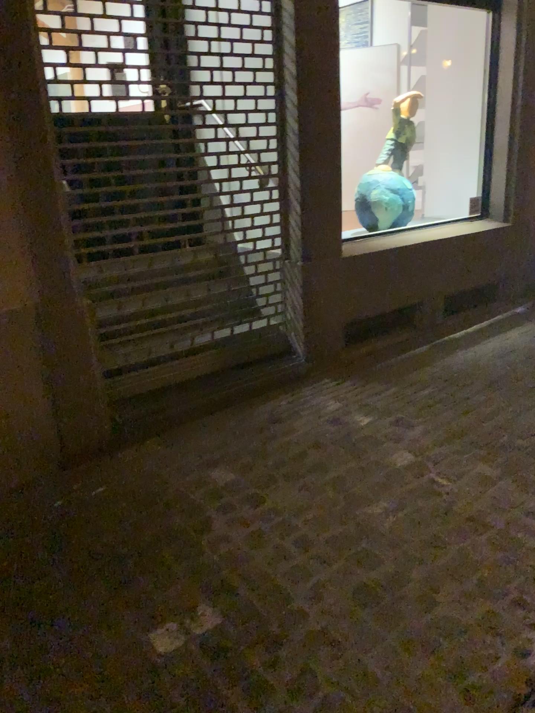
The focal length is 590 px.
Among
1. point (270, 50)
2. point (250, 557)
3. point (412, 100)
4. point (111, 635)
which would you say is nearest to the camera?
point (111, 635)

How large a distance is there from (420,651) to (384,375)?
1774 millimetres

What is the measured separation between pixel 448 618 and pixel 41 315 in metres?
1.81

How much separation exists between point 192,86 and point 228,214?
61 centimetres

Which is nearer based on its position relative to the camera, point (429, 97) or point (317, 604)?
point (317, 604)

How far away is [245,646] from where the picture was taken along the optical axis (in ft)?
5.37

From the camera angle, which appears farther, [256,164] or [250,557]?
[256,164]

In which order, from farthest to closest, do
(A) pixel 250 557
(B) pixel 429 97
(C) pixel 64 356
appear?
(B) pixel 429 97 → (C) pixel 64 356 → (A) pixel 250 557

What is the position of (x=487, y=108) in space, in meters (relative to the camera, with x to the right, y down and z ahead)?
(1.46, -1.59, 3.90)

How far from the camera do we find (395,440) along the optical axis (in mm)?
2604

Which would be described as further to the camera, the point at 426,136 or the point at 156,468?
the point at 426,136

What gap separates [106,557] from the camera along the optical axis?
2.02 meters

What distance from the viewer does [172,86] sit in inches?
105

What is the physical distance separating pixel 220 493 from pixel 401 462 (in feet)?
2.47

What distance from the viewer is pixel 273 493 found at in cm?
231

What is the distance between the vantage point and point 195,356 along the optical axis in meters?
3.06

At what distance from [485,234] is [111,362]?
8.53ft

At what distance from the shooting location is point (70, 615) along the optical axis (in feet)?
5.85

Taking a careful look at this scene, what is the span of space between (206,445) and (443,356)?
5.07 feet

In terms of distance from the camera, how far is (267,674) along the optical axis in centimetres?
155

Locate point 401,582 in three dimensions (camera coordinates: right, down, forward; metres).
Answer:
(0.42, 0.72, 1.83)

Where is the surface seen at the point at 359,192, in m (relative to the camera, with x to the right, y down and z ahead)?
(0.62, -1.04, 3.93)

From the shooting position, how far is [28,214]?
7.40ft
